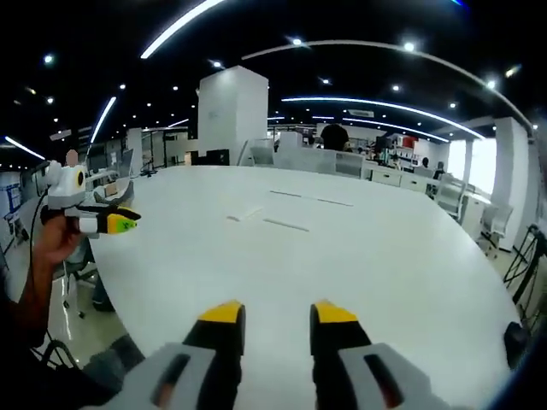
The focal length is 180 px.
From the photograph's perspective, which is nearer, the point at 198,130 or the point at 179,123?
the point at 198,130

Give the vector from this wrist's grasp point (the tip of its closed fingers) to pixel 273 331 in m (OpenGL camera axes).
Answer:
(-0.013, -0.058, -0.026)

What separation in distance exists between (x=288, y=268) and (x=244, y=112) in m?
3.28

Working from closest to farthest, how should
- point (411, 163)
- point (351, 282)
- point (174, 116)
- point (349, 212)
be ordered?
point (351, 282)
point (349, 212)
point (411, 163)
point (174, 116)

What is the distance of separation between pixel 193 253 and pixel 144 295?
0.12 metres

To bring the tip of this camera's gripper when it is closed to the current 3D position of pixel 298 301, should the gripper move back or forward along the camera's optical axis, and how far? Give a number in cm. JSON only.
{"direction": "forward", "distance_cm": 6.5}

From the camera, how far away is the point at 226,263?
257mm

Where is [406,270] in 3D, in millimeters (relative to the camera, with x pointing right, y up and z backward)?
(215, -86, -230)

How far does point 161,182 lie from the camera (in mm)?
879

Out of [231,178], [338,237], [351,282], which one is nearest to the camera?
[351,282]

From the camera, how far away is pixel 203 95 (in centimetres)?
274.5

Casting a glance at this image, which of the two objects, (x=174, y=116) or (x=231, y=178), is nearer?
(x=231, y=178)

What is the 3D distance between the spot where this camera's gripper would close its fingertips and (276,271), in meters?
0.12

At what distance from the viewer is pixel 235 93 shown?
8.231 ft

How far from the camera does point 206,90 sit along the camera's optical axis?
2682 millimetres

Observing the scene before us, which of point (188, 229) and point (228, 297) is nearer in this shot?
point (228, 297)

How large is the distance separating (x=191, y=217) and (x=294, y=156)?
1108mm

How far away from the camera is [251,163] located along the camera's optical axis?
9.445ft

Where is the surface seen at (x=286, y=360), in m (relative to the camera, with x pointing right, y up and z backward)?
(0.010, -0.126, -0.122)

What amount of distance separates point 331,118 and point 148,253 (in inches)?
246.41

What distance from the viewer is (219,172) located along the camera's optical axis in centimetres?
113.2

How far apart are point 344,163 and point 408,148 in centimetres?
432.4

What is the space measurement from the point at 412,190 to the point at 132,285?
8.743 feet

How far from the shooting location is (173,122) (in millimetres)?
4883

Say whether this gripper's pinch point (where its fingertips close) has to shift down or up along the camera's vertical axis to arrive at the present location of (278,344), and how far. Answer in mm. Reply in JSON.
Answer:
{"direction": "down", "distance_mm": 64}

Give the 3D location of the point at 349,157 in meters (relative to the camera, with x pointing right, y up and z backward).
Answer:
(0.937, 0.763, -2.064)

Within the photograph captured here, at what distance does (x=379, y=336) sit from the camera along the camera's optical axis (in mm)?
134
